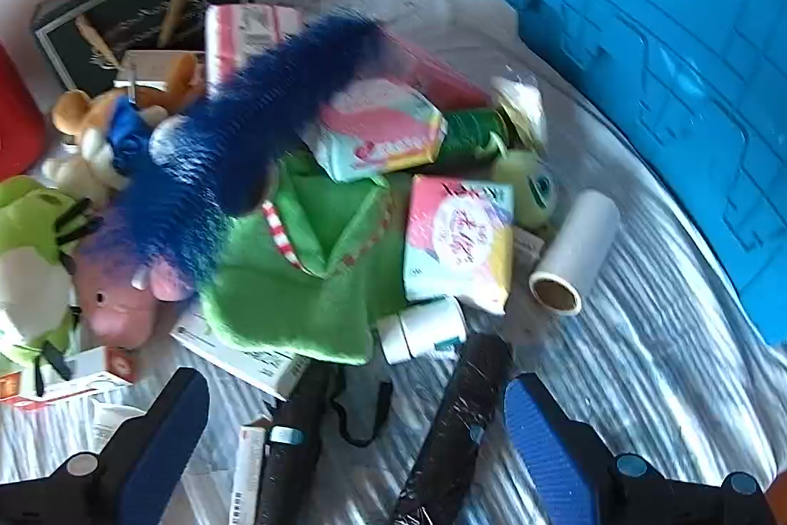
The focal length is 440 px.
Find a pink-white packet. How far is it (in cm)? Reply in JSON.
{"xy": [458, 239], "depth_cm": 29.9}
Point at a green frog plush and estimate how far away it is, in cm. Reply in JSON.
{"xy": [18, 260], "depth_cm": 24.0}
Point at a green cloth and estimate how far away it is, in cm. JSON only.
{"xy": [312, 260], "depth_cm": 28.4}
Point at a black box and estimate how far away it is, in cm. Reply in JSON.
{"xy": [147, 10], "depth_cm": 43.2}
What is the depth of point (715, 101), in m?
0.230
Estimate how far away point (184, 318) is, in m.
0.337
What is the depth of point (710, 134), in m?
0.251
